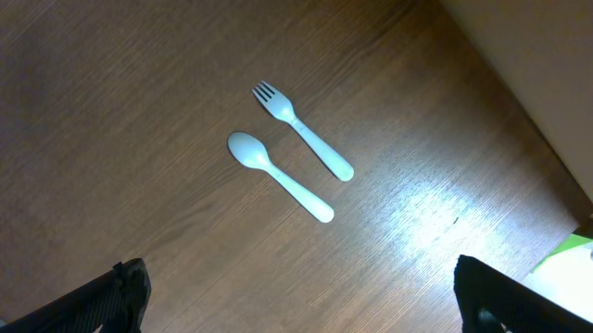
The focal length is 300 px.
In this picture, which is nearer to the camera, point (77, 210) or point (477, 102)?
point (77, 210)

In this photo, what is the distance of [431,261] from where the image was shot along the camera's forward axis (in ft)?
1.327

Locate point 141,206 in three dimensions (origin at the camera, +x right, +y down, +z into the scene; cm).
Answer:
(-18.0, 4.9, 35.4)

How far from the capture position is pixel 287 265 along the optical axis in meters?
0.382

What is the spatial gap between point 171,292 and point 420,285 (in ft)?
1.064

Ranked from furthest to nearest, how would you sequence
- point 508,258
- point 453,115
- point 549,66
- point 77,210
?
point 508,258
point 453,115
point 77,210
point 549,66

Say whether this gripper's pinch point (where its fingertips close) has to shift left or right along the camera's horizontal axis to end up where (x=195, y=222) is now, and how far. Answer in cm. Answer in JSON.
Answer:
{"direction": "left", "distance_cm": 11.8}

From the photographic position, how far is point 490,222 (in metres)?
0.410

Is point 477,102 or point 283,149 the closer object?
point 283,149

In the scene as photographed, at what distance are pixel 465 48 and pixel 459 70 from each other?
0.029m

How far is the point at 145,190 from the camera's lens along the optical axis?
0.352m

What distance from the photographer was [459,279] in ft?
0.305

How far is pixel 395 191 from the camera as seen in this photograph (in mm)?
389

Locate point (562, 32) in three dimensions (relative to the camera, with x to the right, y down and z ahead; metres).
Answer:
(0.251, -0.124, 0.278)

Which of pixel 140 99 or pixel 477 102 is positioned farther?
pixel 477 102

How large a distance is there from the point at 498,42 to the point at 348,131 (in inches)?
7.97

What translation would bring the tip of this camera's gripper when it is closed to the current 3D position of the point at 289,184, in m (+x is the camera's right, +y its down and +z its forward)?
(-0.005, -0.012, 0.274)

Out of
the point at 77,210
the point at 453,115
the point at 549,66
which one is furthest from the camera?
the point at 453,115

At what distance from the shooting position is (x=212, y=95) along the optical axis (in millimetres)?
351

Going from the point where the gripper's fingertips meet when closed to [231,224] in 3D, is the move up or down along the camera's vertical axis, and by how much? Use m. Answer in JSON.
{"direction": "down", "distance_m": 0.037}

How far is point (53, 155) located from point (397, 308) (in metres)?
0.466

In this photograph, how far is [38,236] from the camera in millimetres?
344

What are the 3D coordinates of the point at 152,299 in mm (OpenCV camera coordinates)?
(-174, 164, 366)

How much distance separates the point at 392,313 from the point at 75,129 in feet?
1.496

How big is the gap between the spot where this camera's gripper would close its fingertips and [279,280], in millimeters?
309

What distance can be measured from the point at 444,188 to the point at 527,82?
0.522 feet

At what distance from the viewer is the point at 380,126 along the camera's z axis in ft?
1.240
